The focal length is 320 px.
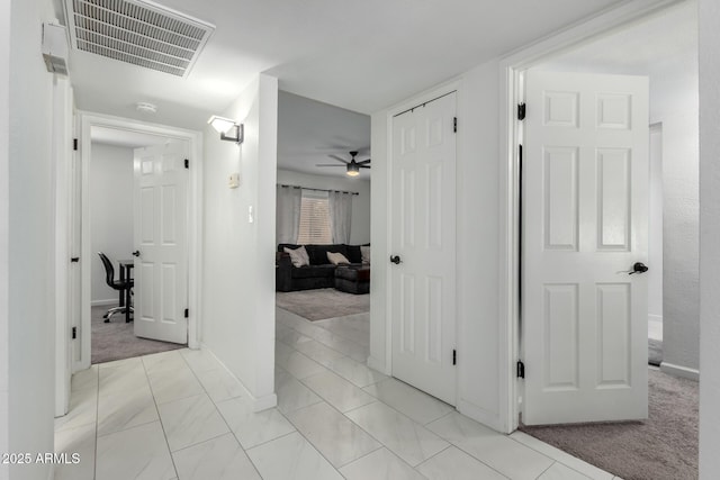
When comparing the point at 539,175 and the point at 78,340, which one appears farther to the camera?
the point at 78,340

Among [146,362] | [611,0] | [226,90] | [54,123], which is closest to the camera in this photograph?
[611,0]

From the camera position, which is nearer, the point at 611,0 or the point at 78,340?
the point at 611,0

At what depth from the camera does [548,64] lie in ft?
7.67

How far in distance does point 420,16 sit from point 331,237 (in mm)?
6495

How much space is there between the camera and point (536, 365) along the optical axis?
1.97m

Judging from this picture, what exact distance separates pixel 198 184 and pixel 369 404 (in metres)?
2.65

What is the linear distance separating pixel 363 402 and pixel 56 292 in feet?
7.05

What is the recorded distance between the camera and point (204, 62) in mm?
2061

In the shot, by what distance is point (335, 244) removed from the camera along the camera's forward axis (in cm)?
784

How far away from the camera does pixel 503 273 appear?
1.94 m

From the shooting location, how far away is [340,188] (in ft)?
26.4

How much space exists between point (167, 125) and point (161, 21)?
174 centimetres

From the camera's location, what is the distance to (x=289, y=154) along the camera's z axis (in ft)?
19.1

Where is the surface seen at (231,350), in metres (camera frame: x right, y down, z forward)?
(-1.05, 0.90, 2.65)

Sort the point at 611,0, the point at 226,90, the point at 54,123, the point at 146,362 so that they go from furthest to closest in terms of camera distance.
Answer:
the point at 146,362 > the point at 226,90 > the point at 54,123 > the point at 611,0

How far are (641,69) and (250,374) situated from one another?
11.6 ft

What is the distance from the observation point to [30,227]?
103 centimetres

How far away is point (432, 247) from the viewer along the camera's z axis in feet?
7.88

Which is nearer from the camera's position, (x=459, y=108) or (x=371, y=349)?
(x=459, y=108)

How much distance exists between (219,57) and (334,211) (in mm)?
5949

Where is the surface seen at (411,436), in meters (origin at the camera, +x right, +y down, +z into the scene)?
(0.30, 1.14, 1.88)

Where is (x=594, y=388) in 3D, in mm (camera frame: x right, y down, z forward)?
(1444, 914, 1996)
